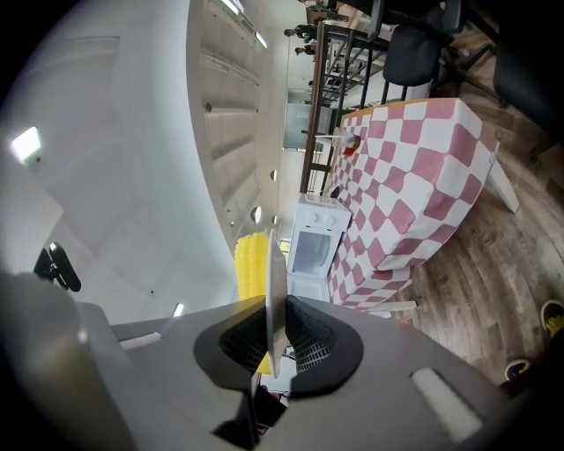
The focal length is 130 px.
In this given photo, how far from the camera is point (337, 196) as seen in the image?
0.81m

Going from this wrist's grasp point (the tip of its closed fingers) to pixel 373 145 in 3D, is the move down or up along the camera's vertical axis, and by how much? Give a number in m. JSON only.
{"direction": "up", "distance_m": 0.363}

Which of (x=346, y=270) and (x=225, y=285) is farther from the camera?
(x=225, y=285)

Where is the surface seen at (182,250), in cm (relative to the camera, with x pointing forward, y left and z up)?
(256.3, 222.1, -48.7)

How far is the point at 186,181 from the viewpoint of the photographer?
4.709 feet

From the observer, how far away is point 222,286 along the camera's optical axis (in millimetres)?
3167

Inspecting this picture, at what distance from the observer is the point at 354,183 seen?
22.08 inches

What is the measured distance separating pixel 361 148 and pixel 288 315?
68.1 cm

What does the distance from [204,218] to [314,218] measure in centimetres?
186.5

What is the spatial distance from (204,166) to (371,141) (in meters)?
1.61

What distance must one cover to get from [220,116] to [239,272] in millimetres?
3965

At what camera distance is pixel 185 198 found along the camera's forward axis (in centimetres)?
163.5

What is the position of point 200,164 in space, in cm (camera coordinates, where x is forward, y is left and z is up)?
(127.9, 92.0, 72.9)

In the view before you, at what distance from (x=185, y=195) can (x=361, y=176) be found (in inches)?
79.87

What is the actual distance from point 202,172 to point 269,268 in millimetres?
1694

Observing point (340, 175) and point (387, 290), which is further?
point (340, 175)

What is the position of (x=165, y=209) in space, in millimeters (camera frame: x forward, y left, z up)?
(1792, 1949, 329)

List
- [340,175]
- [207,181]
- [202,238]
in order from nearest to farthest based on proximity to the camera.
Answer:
[340,175], [207,181], [202,238]

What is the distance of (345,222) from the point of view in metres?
0.56

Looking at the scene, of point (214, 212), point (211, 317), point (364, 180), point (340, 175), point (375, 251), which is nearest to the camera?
point (211, 317)

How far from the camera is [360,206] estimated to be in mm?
489

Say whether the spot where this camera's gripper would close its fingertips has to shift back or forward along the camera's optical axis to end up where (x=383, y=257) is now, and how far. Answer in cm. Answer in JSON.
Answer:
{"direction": "forward", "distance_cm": 21.1}

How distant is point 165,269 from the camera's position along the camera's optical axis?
2.10 metres

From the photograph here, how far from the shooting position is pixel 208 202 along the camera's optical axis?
1651 millimetres

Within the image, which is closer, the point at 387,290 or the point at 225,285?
the point at 387,290

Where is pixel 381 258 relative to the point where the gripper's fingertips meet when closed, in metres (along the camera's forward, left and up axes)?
(0.219, -0.290, -0.032)

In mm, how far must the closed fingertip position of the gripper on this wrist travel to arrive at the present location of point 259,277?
27
